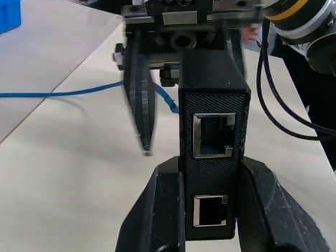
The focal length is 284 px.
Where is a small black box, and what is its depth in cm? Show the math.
Location: (212, 114)
Endpoints: (180, 144), (244, 144)
Span in pixels = 244 − 180 = 64 px
True span ≈ 1.9 cm
Distance = focal length × true span ÷ span in pixels = 284 × 1.9 ÷ 64 = 8.4 cm
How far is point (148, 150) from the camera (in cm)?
13.9
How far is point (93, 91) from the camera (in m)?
0.395
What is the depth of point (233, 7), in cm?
14.5
